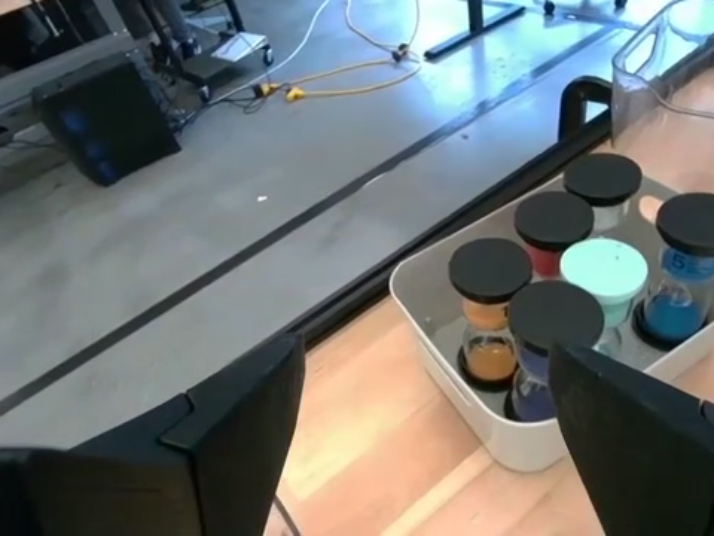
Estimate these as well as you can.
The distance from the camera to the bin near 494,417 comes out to 0.2m.
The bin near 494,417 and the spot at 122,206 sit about 2.5m from each other.
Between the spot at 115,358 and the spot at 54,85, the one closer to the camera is the spot at 115,358.
